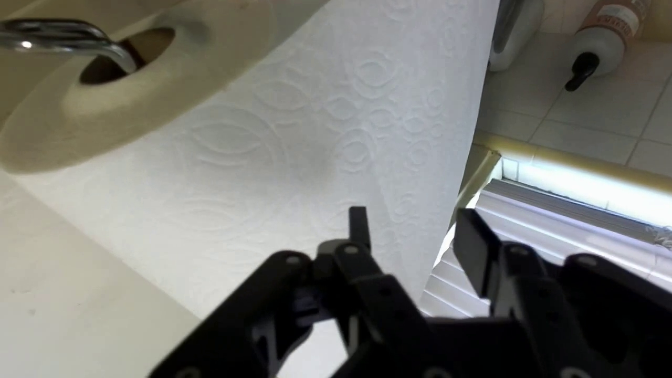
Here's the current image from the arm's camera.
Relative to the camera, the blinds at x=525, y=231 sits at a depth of 43.3 cm.
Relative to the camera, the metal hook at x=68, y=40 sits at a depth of 13.7 cm.
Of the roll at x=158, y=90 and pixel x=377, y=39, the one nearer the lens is the roll at x=158, y=90.
